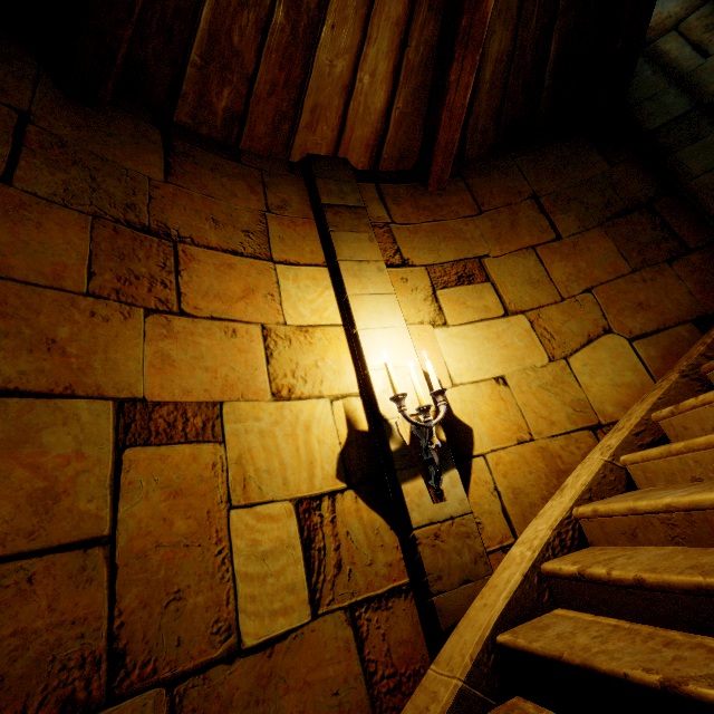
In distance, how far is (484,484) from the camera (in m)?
2.70

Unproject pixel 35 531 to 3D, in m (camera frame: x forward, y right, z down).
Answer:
(1.46, -1.31, 0.71)

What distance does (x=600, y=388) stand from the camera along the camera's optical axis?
312cm

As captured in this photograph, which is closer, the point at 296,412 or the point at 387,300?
the point at 296,412

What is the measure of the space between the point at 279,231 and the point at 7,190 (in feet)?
5.94

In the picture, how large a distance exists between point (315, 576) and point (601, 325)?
127 inches

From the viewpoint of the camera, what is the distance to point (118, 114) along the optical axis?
2850 millimetres

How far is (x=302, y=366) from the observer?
270 centimetres

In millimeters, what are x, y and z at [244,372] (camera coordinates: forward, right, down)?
(2443, -767, 103)

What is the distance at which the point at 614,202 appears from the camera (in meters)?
3.75

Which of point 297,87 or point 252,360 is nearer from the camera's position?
point 252,360

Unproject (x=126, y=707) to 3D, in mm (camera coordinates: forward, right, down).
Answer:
(1404, -906, 1380)

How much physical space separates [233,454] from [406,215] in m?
3.09

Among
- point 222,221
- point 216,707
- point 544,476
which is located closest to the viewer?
point 216,707

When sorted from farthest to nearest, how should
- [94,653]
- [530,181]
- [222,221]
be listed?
[530,181], [222,221], [94,653]

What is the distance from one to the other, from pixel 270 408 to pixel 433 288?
2.03 meters

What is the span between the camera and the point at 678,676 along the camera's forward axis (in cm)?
116

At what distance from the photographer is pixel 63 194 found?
2209mm

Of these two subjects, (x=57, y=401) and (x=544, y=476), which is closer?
(x=57, y=401)

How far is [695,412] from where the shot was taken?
2236 millimetres

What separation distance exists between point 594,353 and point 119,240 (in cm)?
389

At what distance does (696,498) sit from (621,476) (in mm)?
921

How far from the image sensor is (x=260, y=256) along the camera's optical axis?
9.95 feet
